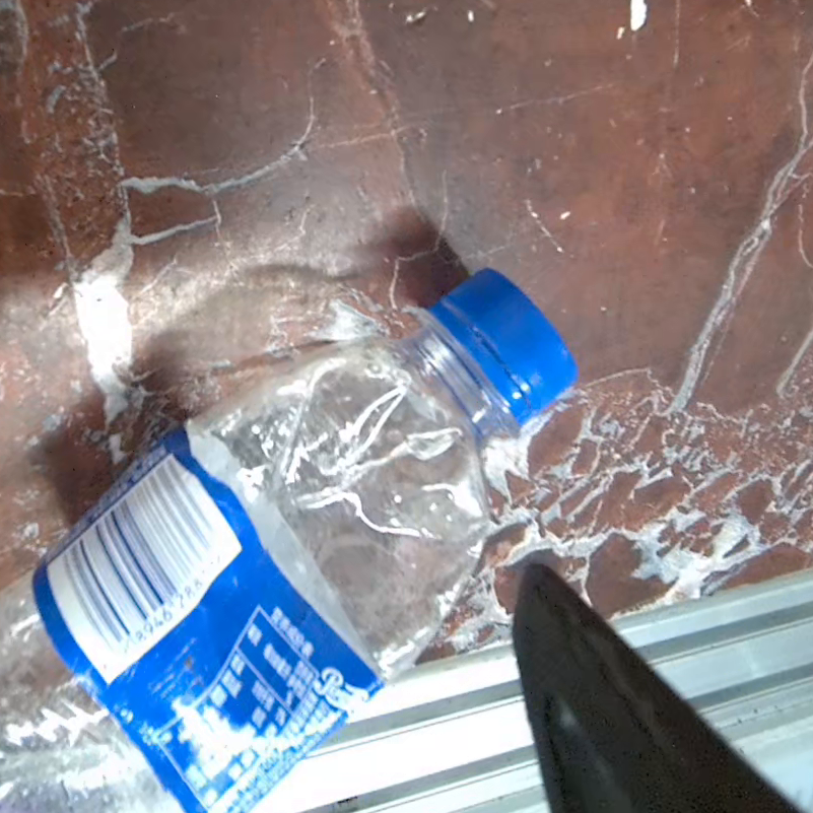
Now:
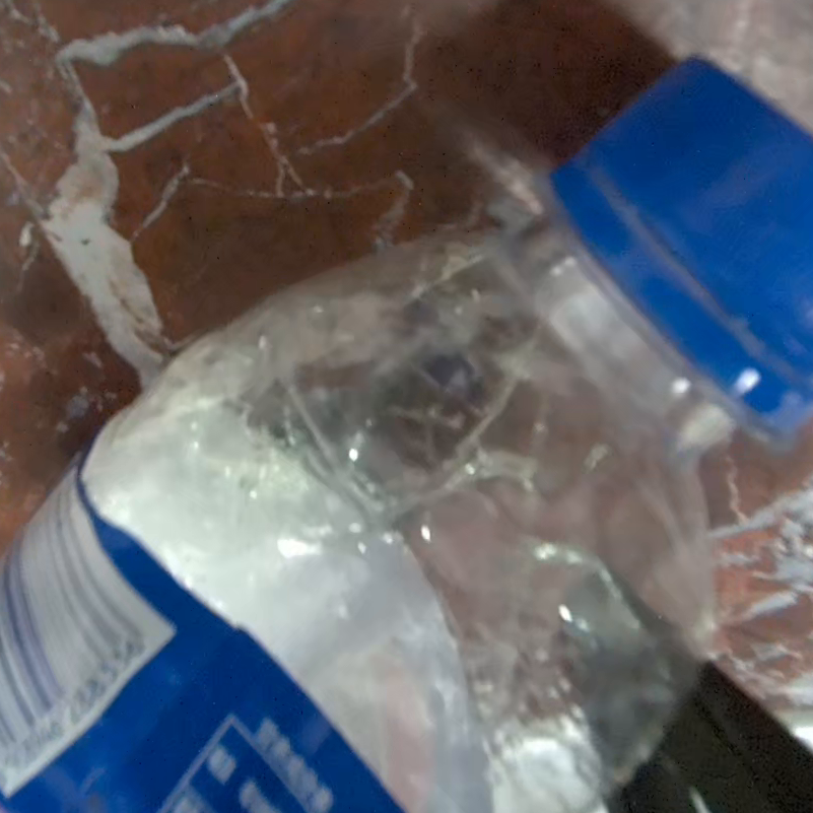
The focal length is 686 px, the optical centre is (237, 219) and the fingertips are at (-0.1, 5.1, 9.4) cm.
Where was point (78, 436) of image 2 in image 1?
[46, 448]
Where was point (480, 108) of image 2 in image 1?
[334, 249]
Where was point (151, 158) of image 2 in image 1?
[156, 252]
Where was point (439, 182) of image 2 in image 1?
[309, 285]
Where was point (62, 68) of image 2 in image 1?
[120, 191]
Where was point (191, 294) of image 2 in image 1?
[156, 342]
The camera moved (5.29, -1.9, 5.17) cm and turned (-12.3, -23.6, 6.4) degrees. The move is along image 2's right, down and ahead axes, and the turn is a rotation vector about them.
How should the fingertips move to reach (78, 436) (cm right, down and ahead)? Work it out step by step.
In image 1: (46, 448)
Lens distortion: small
With the camera's turn undone = (46, 448) rotated by (12.3, 23.6, -6.4) degrees = (353, 291)
Parallax in x = 353 − 78 = 275 px
Pixels from centre = 353 − 237 = 116 px
Depth = (focal length × move right − pixels from centre × move ahead) / parallax = (686 × 5.29 − 116 × 5.17) / 275 = (3628.94 − 599.72) / 275 = 3029.22 / 275 = 11.0 cm
Right of the camera ≈ -2.5 cm
Down from the camera ≈ 3.3 cm
Offset = (right, down, depth) − fingertips = (-2.5, 3.3, 11.0) − (-0.1, 5.1, 9.4) = (-2.4, -1.8, 1.6) cm
Between the fingers? no
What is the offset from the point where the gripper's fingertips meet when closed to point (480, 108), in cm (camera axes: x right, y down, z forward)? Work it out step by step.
In image 1: (334, 249)
Lens distortion: small
With the camera's turn undone = (334, 249) rotated by (12.3, 23.6, -6.4) degrees = (659, 60)
Parallax in x = 659 − 480 = 179 px
Pixels from centre = 659 − 237 = 422 px
Depth = (focal length × move right − pixels from centre × move ahead) / parallax = (686 × 5.29 − 422 × 5.17) / 179 = (3628.94 − 2181.74) / 179 = 1447.2 / 179 = 8.1 cm
Right of the camera = (x − centre x) × depth / focal length = (480 − 237) × 8.1 / 686 = 2.9 cm
Down from the camera = (y − centre y) × depth / focal length = (108 − 219) × 8.1 / 686 = -1.3 cm
Offset = (right, down, depth) − fingertips = (2.9, -1.3, 8.1) − (-0.1, 5.1, 9.4) = (3.0, -6.4, -1.3) cm
Between the fingers? no
